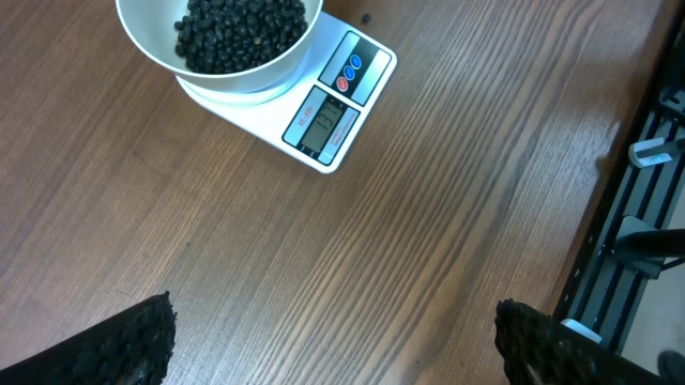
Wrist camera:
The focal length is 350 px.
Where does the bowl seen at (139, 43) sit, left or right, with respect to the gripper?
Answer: left
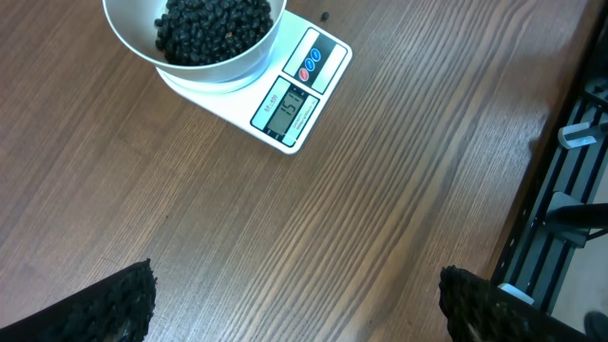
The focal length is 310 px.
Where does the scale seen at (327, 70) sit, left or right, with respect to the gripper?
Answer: right
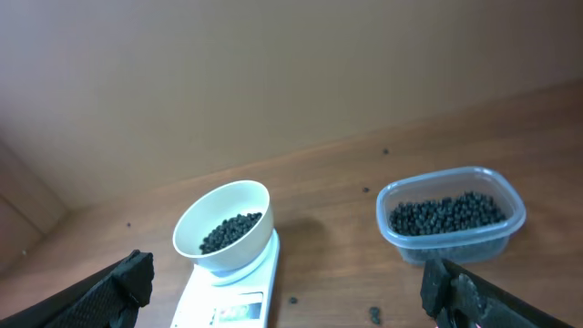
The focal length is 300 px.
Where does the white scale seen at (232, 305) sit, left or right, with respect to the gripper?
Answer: left
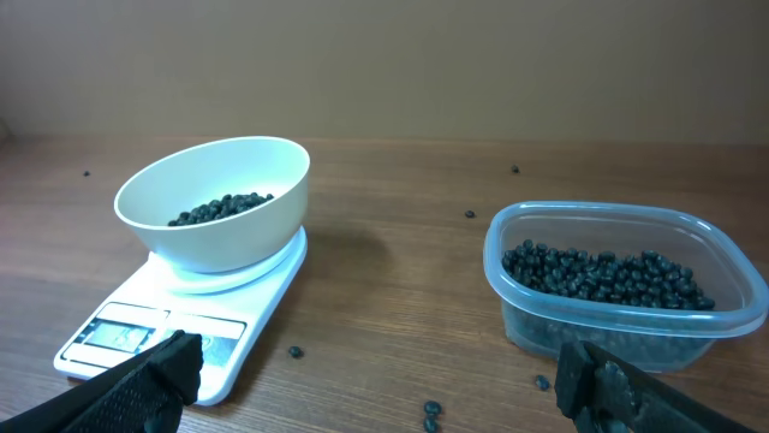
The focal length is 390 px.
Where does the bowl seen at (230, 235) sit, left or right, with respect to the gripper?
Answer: left
